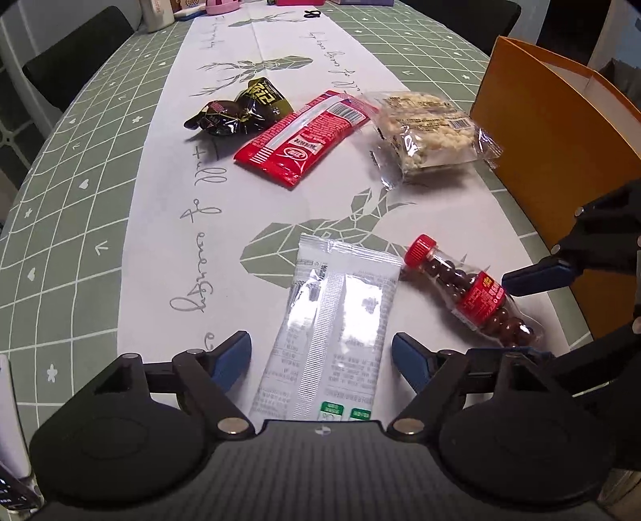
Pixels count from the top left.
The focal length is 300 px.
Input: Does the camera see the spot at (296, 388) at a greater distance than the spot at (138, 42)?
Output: Nope.
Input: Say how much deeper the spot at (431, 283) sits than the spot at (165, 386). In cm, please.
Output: About 9.7 cm.
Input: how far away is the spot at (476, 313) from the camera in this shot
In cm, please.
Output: About 14.4 cm.
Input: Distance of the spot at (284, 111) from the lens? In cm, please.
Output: About 25.0 cm.
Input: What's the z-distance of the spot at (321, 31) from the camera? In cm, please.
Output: About 39.5 cm.
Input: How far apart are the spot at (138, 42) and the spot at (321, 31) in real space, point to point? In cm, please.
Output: About 46.7 cm.
